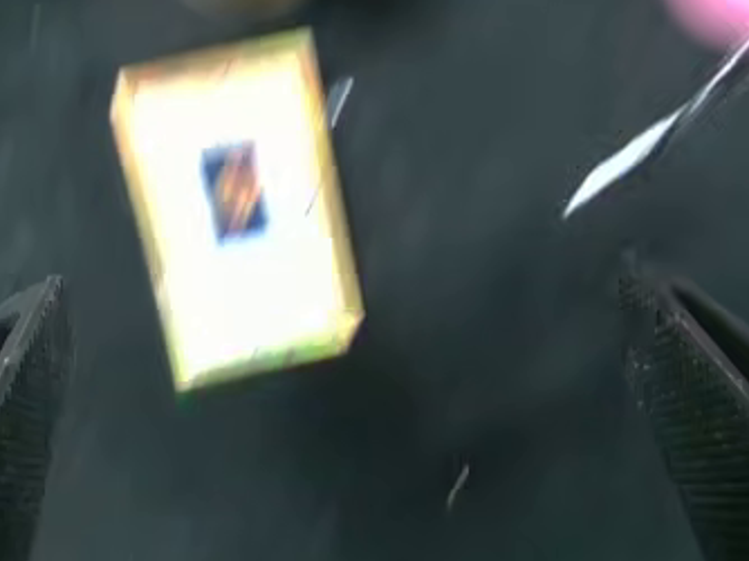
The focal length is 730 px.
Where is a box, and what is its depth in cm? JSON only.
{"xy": [218, 108], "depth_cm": 23.0}
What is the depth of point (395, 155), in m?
0.252
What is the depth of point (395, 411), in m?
0.271
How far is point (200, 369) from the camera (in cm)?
25.8
